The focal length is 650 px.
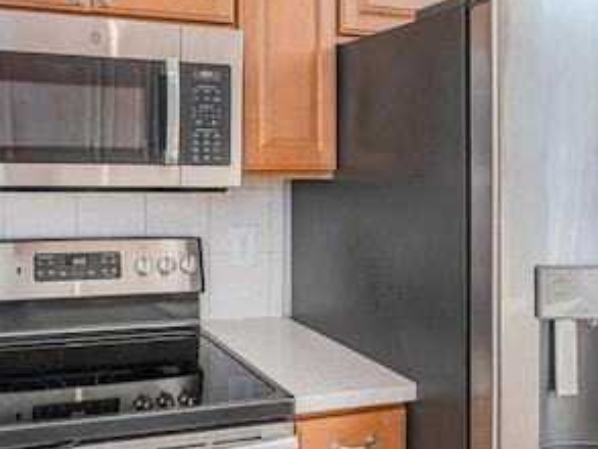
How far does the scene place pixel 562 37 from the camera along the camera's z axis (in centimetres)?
139

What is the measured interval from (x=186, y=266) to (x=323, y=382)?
1.93 feet

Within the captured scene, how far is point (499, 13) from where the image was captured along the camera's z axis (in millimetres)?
1339

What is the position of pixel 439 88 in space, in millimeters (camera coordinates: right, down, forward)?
(296, -299, 1481)

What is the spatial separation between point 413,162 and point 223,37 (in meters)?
0.56

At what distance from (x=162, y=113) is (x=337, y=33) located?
0.61 meters

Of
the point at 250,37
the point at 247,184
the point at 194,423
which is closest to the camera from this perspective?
the point at 194,423

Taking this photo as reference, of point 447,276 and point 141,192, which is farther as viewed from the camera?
point 141,192

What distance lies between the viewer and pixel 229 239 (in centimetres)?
210

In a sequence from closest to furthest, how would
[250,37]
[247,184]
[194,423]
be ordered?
[194,423], [250,37], [247,184]

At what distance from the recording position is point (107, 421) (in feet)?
4.17

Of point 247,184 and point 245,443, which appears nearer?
point 245,443

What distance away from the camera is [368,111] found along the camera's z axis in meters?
1.75

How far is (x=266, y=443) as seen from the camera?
143 centimetres

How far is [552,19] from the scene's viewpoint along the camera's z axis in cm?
138

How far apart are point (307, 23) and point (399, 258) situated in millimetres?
696

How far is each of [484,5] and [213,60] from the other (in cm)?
64

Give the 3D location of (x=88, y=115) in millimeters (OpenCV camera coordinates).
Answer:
(-506, -262, 1487)

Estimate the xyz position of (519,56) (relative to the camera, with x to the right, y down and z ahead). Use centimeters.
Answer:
(42, -33, 136)

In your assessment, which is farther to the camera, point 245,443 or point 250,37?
point 250,37

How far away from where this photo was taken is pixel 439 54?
1479 mm

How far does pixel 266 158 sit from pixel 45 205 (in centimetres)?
66

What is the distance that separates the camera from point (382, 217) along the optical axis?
1702 mm
